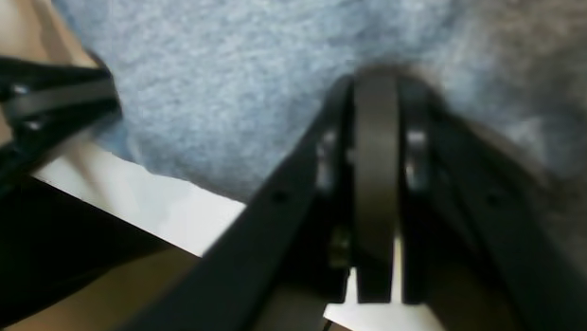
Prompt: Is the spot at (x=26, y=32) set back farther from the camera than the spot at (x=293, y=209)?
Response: yes

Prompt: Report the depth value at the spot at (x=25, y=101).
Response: 22.8 cm

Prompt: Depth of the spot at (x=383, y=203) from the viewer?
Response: 9.2 cm

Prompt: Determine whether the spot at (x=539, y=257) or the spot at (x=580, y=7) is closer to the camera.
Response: the spot at (x=539, y=257)

